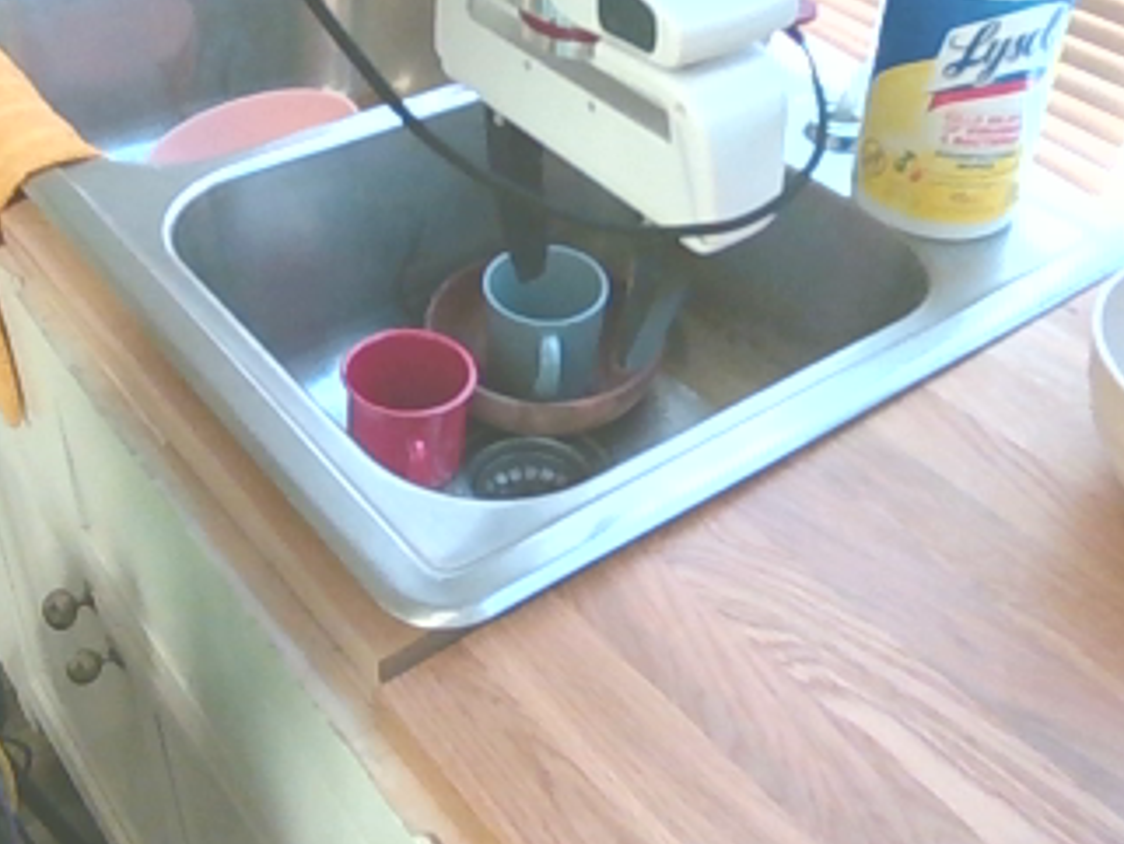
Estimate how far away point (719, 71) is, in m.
0.503
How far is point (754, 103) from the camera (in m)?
0.507
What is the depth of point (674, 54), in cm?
48.6
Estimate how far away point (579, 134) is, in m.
0.579
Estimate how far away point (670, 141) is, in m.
0.528
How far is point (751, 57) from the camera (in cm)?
51.0
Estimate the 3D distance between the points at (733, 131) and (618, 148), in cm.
6.5
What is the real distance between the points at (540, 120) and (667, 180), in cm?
8.4
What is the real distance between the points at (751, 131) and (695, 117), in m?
0.025
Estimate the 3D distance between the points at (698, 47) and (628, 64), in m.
0.037
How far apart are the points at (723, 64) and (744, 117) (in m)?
0.021
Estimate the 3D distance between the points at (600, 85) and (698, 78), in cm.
6.7
